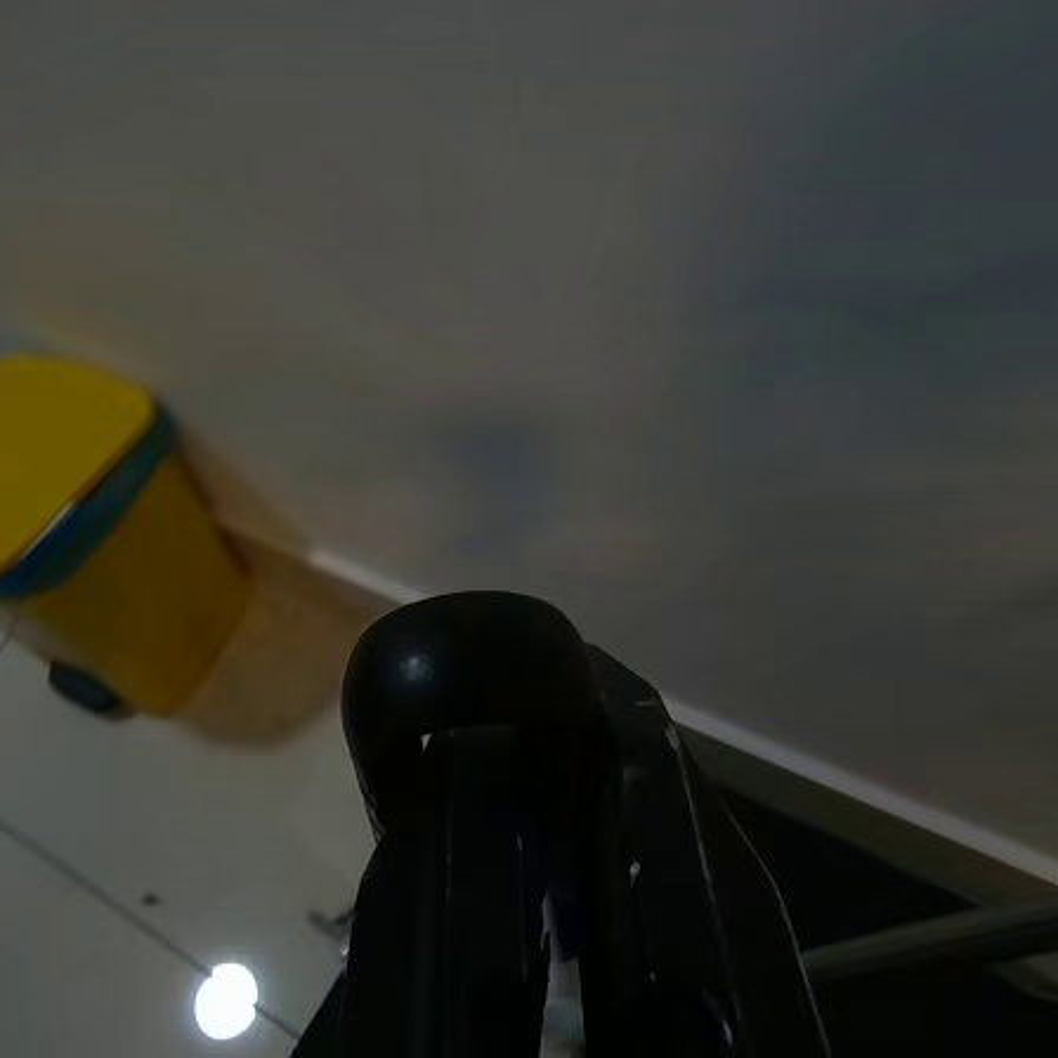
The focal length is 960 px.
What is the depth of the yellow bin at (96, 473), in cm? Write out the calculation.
Actual size ~ 19.3 cm
Edges: (13, 605), (147, 394)
Size in the image = sqrt((147 - 13)**2 + (605 - 394)**2) = 250 px
Depth = focal length * actual size / size in the image = 960 * 19.3 / 250 = 74.1 cm
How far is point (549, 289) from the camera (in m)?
0.43
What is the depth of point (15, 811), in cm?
87.0
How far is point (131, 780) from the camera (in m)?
0.87
